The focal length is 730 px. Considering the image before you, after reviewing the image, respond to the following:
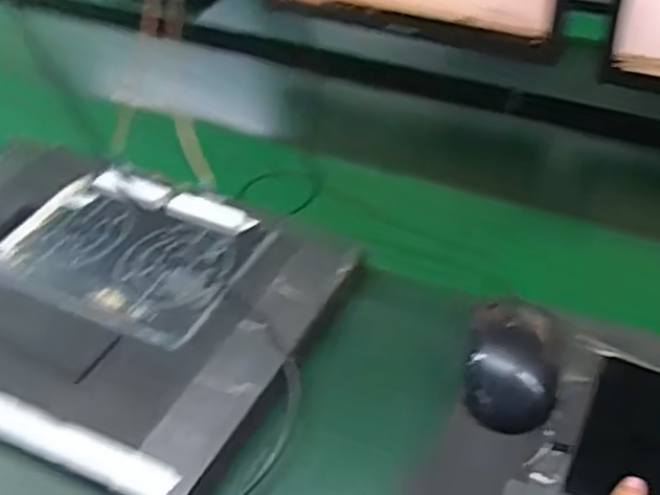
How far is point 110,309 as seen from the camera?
22.79 inches

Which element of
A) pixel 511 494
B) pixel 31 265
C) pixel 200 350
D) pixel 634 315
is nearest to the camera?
pixel 511 494

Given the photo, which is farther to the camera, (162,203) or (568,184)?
(568,184)

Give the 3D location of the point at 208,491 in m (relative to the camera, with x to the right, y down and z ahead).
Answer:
(-0.076, 0.157, 0.481)

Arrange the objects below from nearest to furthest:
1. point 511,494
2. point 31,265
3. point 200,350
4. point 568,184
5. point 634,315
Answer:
point 511,494 < point 200,350 < point 31,265 < point 634,315 < point 568,184

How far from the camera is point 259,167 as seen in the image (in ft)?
2.116

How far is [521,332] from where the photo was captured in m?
0.492

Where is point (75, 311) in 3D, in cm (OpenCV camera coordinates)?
(-18.7, 4.8, 57.1)

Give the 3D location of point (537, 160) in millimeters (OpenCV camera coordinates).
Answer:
(254, -106, 860)

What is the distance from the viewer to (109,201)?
66.9 centimetres

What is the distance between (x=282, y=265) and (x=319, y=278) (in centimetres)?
3.3

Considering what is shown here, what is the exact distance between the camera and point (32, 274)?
0.613m

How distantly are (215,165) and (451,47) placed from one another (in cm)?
35.0

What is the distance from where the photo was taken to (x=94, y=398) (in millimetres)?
535

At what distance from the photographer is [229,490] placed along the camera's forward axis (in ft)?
1.588

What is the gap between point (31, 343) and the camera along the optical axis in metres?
0.558

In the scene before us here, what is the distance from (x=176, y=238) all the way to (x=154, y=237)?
0.067ft

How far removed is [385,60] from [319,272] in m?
0.408

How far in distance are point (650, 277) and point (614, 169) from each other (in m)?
0.135

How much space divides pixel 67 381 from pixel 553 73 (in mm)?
580

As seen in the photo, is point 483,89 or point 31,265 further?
point 483,89

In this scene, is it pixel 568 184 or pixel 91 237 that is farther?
pixel 568 184

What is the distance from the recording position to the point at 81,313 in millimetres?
571
